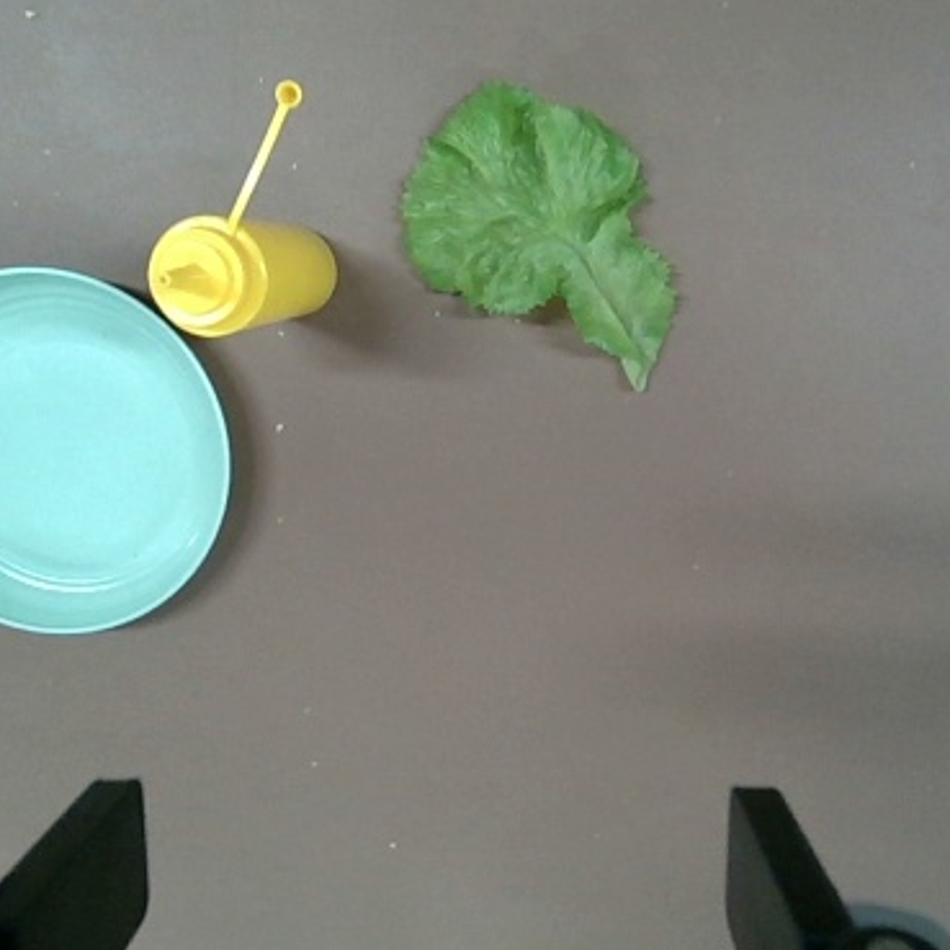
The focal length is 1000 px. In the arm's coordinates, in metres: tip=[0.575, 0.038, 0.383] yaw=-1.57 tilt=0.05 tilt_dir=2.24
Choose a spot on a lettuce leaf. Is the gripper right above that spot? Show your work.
Lettuce leaf: at (523, 186)
Going straight down, the gripper lands at: (512, 452)
Gap right in the image: about 0.007 m
Gap up in the image: about 0.140 m
Image right, in the arm's axes = (cos(yaw), sin(yaw)) = (cos(-1.57), sin(-1.57)) = (0.001, -1.000)
Image up, in the arm's axes = (-sin(yaw), cos(yaw)) = (1.000, 0.001)
Move = gap right * image right + gap up * image up = 0.007 * (0.001, -1.000) + 0.140 * (1.000, 0.001) = (0.140, -0.007) m
Target = tip + move = (0.575, 0.038) + (0.140, -0.007) = (0.715, 0.031) m
Length of the move = sqrt(0.140^2 + (-0.007)^2) = 0.140 m
Lined up (within 0.02 m)? 0.140 >= 0.02, so no
